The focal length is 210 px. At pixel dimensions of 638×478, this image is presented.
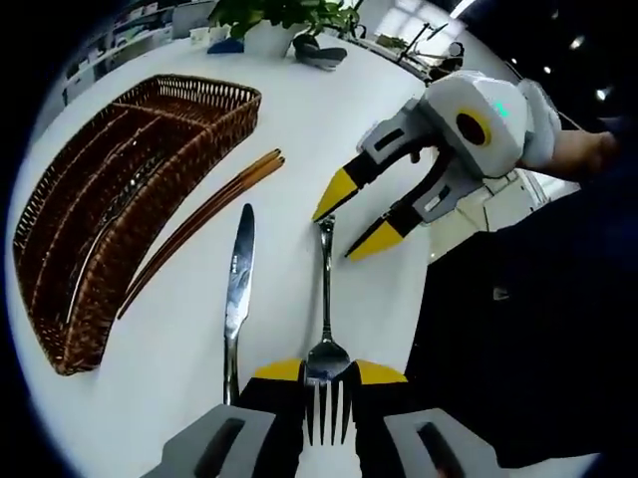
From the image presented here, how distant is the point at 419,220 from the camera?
6.70 inches

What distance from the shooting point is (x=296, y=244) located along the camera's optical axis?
7.11 inches

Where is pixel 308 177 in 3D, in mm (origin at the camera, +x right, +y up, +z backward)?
(-23, 83, -213)

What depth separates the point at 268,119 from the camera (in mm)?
242

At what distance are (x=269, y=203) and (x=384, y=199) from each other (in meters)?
0.13

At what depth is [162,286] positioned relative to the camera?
5.26 inches

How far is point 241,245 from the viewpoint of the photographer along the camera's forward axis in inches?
6.57

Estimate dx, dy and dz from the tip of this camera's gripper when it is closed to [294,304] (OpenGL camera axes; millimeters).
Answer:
(-25, 13, -36)

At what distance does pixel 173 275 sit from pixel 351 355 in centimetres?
16.0

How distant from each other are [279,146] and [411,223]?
0.569 ft

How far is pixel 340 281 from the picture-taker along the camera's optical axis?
0.18 m

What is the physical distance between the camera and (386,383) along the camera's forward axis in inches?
2.85

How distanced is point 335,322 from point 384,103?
0.45m

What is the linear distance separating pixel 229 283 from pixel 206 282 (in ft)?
0.07

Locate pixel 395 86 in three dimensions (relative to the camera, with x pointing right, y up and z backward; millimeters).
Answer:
(195, 509, -457)

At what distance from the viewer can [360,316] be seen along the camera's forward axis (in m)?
0.17

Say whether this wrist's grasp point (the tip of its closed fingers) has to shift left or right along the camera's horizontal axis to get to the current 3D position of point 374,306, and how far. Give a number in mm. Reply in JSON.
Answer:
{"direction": "right", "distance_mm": 41}

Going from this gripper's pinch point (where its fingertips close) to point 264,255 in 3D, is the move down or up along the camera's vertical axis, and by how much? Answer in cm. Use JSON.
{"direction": "up", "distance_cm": 5.1}

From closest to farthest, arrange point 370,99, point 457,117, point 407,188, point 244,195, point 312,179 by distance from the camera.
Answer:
point 457,117, point 244,195, point 312,179, point 407,188, point 370,99

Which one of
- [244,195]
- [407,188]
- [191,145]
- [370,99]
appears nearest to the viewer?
[191,145]

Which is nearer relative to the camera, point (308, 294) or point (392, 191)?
point (308, 294)

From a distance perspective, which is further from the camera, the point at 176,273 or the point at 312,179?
the point at 312,179

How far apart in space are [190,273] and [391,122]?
20.1cm

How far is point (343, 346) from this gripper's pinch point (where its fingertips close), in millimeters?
41

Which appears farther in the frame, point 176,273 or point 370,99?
point 370,99

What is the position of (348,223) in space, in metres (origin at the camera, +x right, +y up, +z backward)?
(0.018, 0.031, -0.202)

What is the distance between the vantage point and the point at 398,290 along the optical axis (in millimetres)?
190
